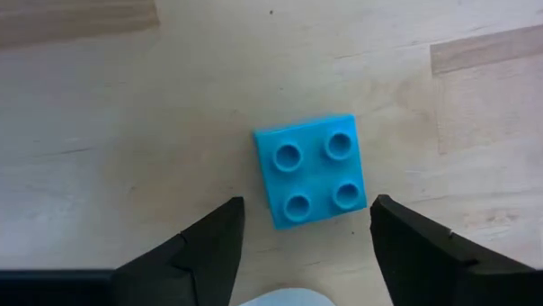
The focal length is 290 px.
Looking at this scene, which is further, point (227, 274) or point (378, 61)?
point (378, 61)

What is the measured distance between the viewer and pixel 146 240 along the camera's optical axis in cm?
10.9

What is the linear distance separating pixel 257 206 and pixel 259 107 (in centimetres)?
3.7

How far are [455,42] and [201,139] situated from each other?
0.10 m

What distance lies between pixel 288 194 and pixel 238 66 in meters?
0.05

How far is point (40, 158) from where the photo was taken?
0.10 metres

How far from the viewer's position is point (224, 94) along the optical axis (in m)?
0.10

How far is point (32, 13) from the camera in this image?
0.09m

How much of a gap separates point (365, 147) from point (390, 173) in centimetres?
1.6

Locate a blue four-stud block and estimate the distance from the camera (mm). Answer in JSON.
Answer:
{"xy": [310, 170], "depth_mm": 92}

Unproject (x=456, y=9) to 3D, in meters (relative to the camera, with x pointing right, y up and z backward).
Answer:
(0.070, 0.054, -0.108)

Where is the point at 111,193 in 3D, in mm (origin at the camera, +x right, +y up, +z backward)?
(-57, -15, -105)

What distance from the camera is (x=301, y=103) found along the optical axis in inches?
4.21

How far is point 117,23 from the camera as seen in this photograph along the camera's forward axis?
0.10 metres

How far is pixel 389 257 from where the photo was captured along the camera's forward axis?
86 millimetres

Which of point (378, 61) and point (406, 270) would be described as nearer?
point (406, 270)

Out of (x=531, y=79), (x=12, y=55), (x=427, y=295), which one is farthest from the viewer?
(x=531, y=79)

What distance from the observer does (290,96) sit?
106 mm
